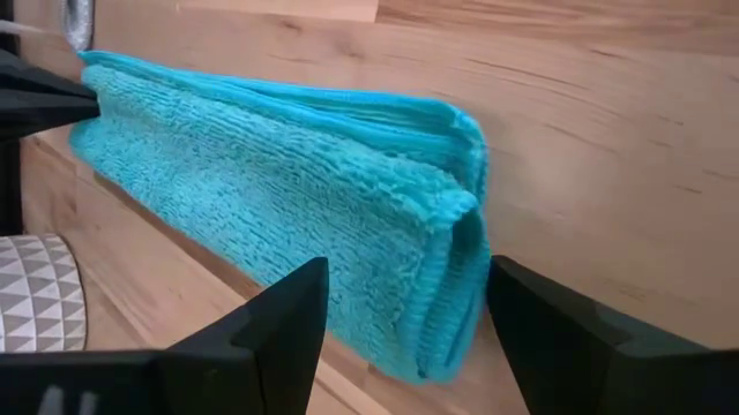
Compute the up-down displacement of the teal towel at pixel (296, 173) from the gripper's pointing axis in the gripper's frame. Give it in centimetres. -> Up 1.9 cm
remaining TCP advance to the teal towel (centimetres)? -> Approximately 3.9 cm
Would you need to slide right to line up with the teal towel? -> No
